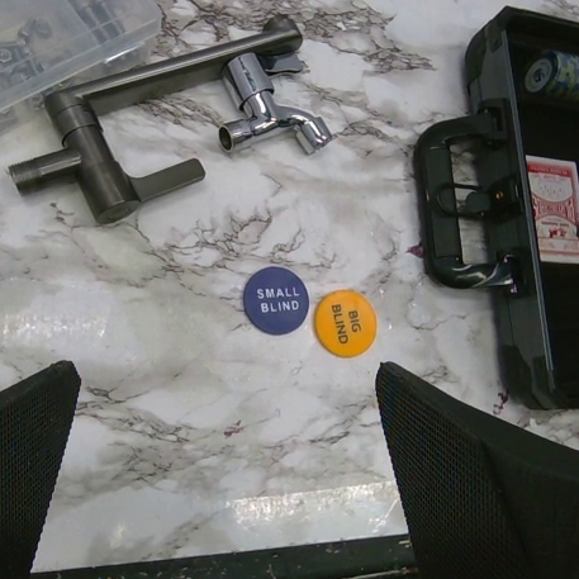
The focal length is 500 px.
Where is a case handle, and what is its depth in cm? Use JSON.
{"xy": [440, 214], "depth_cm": 37.9}
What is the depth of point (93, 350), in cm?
30.9
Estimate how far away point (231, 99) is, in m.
0.37
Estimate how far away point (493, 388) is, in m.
0.39
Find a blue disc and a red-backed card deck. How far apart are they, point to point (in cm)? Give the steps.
Blue disc: at (276, 297), depth ≈ 34.6 cm
Red-backed card deck: at (553, 178), depth ≈ 41.0 cm
Offset across the image ≈ 25.5 cm
Depth offset = 41.0 - 34.6 = 6.4 cm
Distance = sqrt(offset across the image^2 + depth offset^2) = sqrt(25.5^2 + 6.4^2) = 26.3 cm
